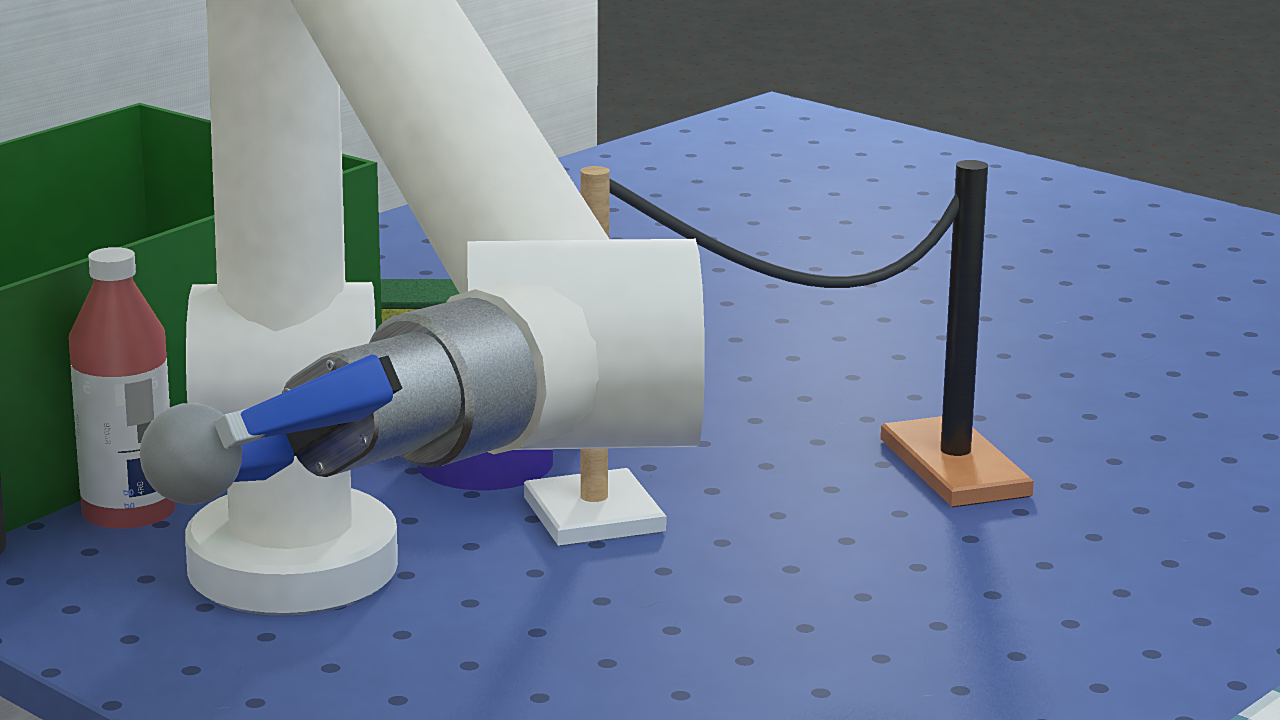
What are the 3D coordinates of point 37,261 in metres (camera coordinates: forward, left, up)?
(2.090, 0.476, 0.078)

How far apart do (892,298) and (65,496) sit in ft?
2.446

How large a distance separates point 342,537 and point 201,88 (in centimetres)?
98.3

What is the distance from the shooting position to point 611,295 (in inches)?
49.92

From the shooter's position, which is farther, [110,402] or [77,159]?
[77,159]

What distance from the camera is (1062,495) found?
1856 mm

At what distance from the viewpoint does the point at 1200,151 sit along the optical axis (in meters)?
4.870

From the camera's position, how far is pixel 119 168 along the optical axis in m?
2.138

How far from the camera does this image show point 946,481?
184.0 cm

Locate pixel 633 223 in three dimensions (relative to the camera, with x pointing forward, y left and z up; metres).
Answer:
(2.405, 0.006, 0.124)

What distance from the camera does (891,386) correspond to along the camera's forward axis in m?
2.043

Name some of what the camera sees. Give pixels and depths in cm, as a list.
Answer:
- bottle (117, 394): 175.5 cm

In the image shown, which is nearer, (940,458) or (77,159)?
(940,458)

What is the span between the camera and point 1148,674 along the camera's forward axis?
5.286 ft

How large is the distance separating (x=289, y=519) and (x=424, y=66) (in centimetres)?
39.6

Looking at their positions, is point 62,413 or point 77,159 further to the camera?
point 77,159

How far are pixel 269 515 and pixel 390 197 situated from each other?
1.163 metres

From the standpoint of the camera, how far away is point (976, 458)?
1877 millimetres
